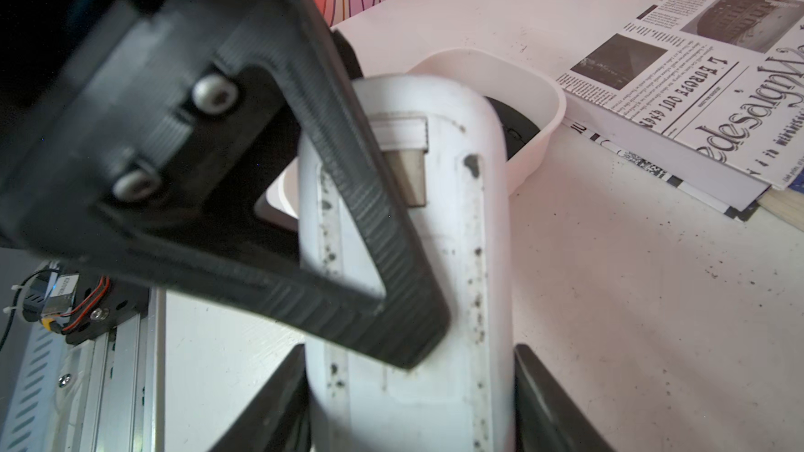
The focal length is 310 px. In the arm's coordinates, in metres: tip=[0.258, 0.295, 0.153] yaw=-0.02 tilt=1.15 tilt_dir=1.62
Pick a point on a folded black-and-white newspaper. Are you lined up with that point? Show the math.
Folded black-and-white newspaper: pixel (704, 71)
Where the gripper would land, going straight down: (419, 362)
Offset right in the picture: about 0.250 m
Offset up in the picture: about 0.238 m
Picture right, in the arm's axes = (cos(yaw), sin(yaw)) = (cos(-0.02), sin(-0.02)) = (1.000, -0.020)
Picture up, in the arm's axes = (-sin(yaw), cos(yaw)) = (0.020, 1.000)
Move = offset right * picture right + offset up * picture up = 0.250 * (1.000, -0.020) + 0.238 * (0.020, 1.000) = (0.255, 0.233) m
Target = tip + move = (0.258, 0.295) + (0.255, 0.233) = (0.513, 0.528) m
Distance to move = sqrt(0.255^2 + 0.233^2) = 0.345 m
Lined up (within 0.02 m)? 0.345 >= 0.02, so no
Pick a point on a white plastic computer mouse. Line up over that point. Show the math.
White plastic computer mouse: pixel (457, 246)
Where the gripper would land, going straight down: (419, 362)
Offset right in the picture: about 0.016 m
Offset up in the picture: about 0.014 m
Picture right, in the arm's axes = (cos(yaw), sin(yaw)) = (cos(-0.02), sin(-0.02)) = (1.000, -0.020)
Picture up, in the arm's axes = (-sin(yaw), cos(yaw)) = (0.020, 1.000)
Move = offset right * picture right + offset up * picture up = 0.016 * (1.000, -0.020) + 0.014 * (0.020, 1.000) = (0.016, 0.014) m
Target = tip + move = (0.258, 0.295) + (0.016, 0.014) = (0.274, 0.309) m
Distance to move = sqrt(0.016^2 + 0.014^2) = 0.021 m
Lined up before the move (within 0.02 m)? 0.021 >= 0.02, so no
